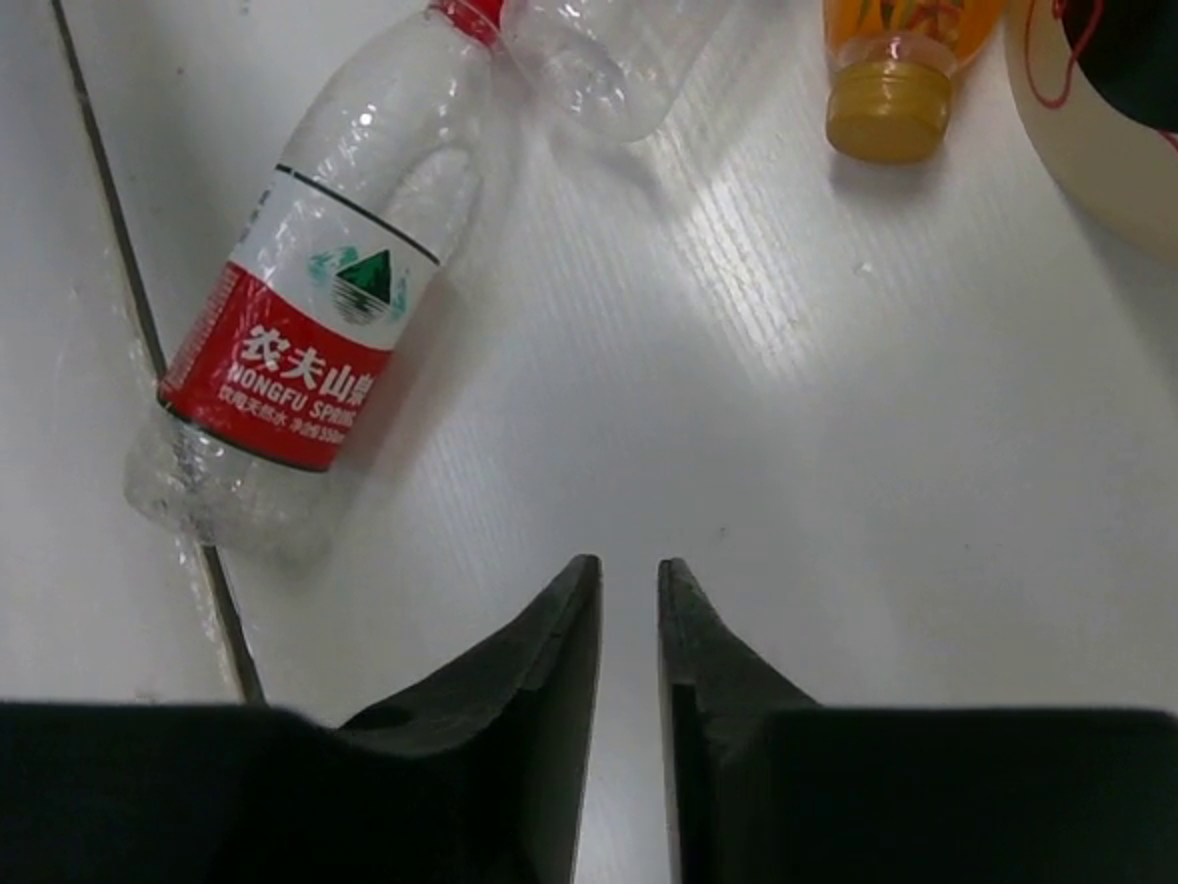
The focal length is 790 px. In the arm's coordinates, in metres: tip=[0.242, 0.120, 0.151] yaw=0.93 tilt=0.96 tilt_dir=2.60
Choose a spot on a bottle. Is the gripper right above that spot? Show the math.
Bottle: pixel (363, 211)
Where the gripper would land: (701, 557)
Gap right in the image ≈ -0.109 m
Gap up in the image ≈ 0.116 m
Image right, in the arm's axes = (cos(yaw), sin(yaw)) = (cos(0.93), sin(0.93)) = (0.598, 0.802)
Image up, in the arm's axes = (-sin(yaw), cos(yaw)) = (-0.802, 0.598)
Move = gap right × image right + gap up × image up = -0.109 × (0.598, 0.802) + 0.116 × (-0.802, 0.598) = (-0.158, -0.018) m
Target = tip + move = (0.242, 0.120) + (-0.158, -0.018) = (0.084, 0.102) m
Distance to move = √((-0.158)² + (-0.018)²) = 0.159 m
Lined up (within 0.02 m)? 0.159 ≥ 0.02, so no
